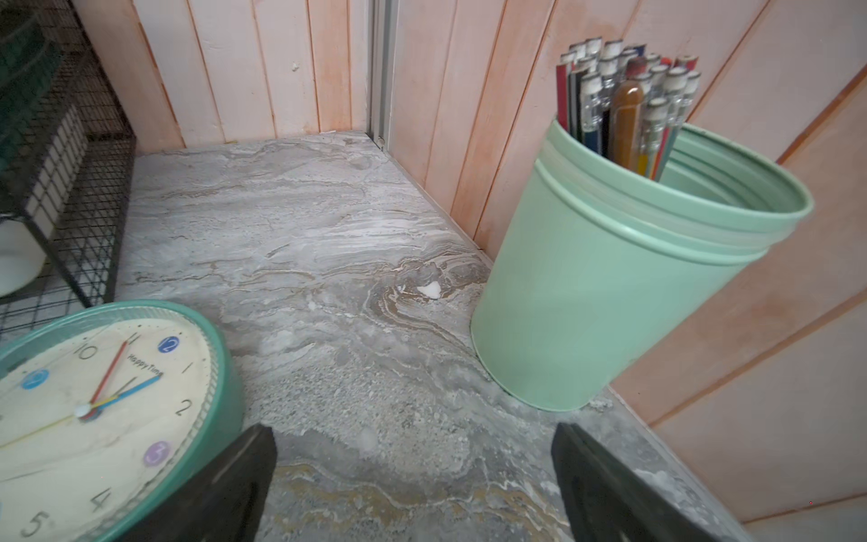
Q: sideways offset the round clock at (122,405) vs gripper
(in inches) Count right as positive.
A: -6.0
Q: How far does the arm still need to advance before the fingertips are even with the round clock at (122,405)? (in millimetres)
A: 44
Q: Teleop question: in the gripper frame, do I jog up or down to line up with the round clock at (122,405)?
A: down
